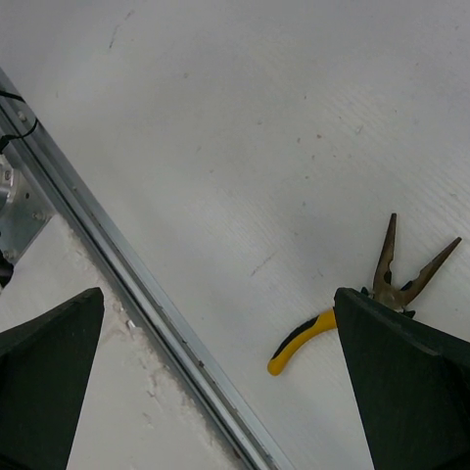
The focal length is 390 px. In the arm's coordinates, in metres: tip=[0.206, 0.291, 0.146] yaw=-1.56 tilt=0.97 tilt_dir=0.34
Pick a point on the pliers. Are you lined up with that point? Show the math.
Pliers: pixel (392, 298)
Where the gripper would land, going straight down: (307, 277)
Gap right in the picture ≈ 0.059 m
Gap up in the picture ≈ -0.013 m
Picture right, in the arm's axes = (cos(yaw), sin(yaw)) = (cos(-1.56), sin(-1.56)) = (0.011, -1.000)
Picture up, in the arm's axes = (-sin(yaw), cos(yaw)) = (1.000, 0.011)
Move = gap right · picture right + gap up · picture up = 0.059 · (0.011, -1.000) + (-0.013) · (1.000, 0.011) = (-0.012, -0.059) m
New position = tip + move = (0.206, 0.291) + (-0.012, -0.059) = (0.194, 0.232) m
Distance to move = √((-0.012)² + (-0.059)²) = 0.060 m
Lined up (within 0.02 m)? 0.060 ≥ 0.02, so no
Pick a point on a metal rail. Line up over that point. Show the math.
Metal rail: pixel (35, 154)
Where the gripper would land, going straight down: (307, 277)
Gap right in the picture ≈ -0.293 m
Gap up in the picture ≈ 0.129 m
Picture right, in the arm's axes = (cos(yaw), sin(yaw)) = (cos(-1.56), sin(-1.56)) = (0.011, -1.000)
Picture up, in the arm's axes = (-sin(yaw), cos(yaw)) = (1.000, 0.011)
Move = gap right · picture right + gap up · picture up = -0.293 · (0.011, -1.000) + 0.129 · (1.000, 0.011) = (0.126, 0.294) m
New position = tip + move = (0.206, 0.291) + (0.126, 0.294) = (0.332, 0.585) m
Distance to move = √(0.126² + 0.294²) = 0.320 m
Already lined up (within 0.02 m)? 0.320 ≥ 0.02, so no
